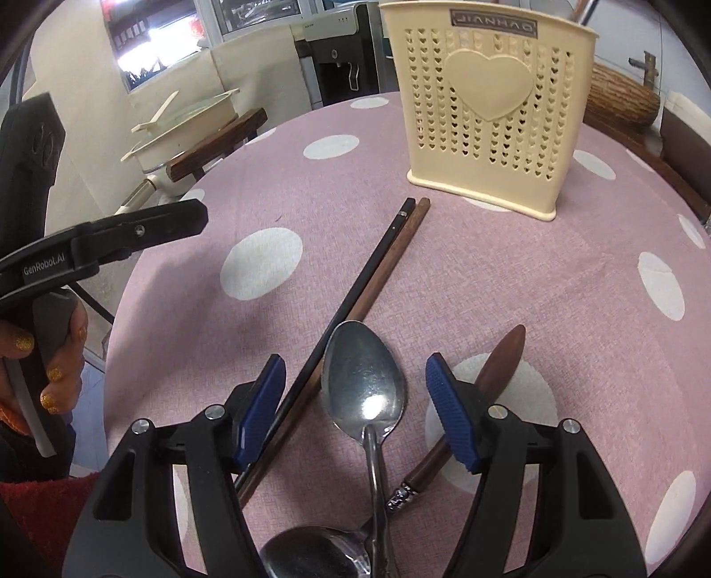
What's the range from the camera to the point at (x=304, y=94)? 84.5 centimetres
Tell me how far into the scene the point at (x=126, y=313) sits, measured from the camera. 19.2 centimetres
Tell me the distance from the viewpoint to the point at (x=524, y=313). 13.3 centimetres
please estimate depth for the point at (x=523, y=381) 11.2 centimetres
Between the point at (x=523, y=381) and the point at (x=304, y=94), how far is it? 111.4 centimetres
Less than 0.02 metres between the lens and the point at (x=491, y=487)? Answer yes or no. no
